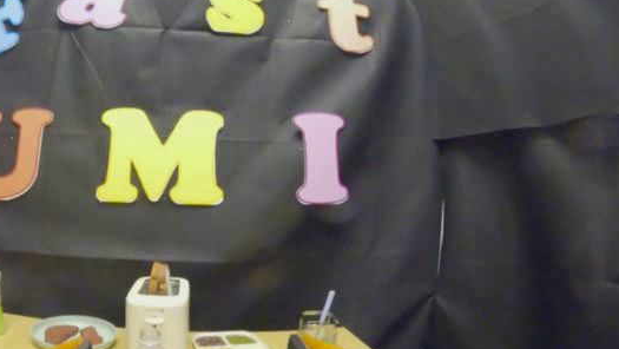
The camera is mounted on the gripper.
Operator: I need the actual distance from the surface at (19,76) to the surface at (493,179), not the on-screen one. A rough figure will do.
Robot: 144 centimetres.
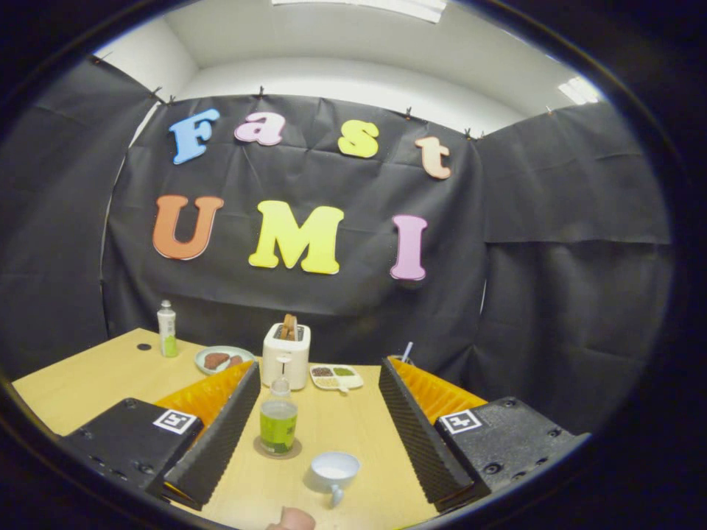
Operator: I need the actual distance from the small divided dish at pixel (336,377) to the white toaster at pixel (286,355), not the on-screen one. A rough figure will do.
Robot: 21 centimetres.
